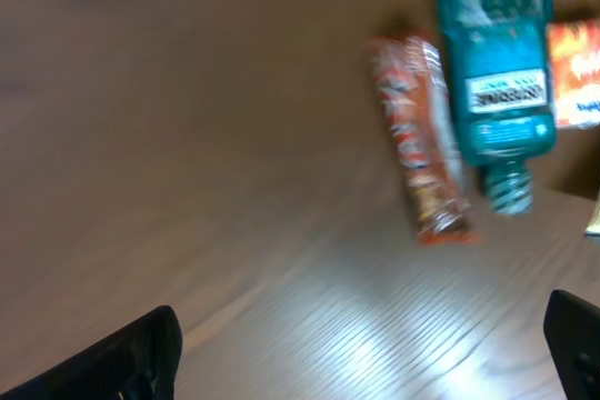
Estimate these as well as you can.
[INFO] lateral move to align with the blue bottle at 492,28: right by 0.10 m
[INFO] the blue bottle at 492,28 camera depth: 0.26 m
